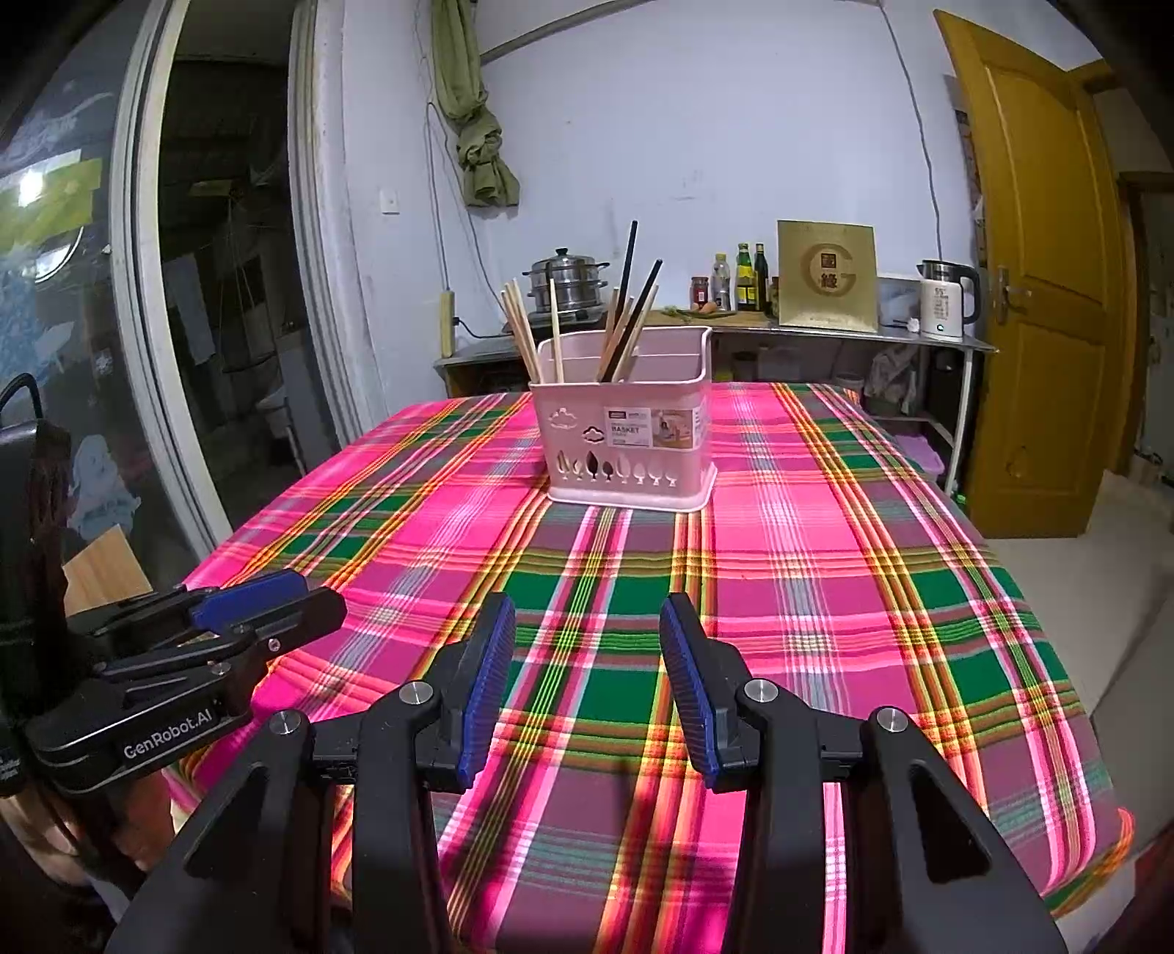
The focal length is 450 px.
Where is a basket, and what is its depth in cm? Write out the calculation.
Location: (629, 442)
Endpoints: (538, 425), (708, 418)
Size in the image = √((708 − 538)² + (425 − 418)²) = 170 px
Actual size ≈ 14.2 cm
Depth = focal length × actual size / size in the image = 450 × 14.2 / 170 = 37.6 cm
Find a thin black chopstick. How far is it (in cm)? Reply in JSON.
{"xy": [625, 332], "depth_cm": 31.2}
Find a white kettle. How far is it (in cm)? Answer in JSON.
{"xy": [943, 319], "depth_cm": 90.7}
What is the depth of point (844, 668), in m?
0.201
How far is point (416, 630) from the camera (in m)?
0.276
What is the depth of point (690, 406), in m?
0.328
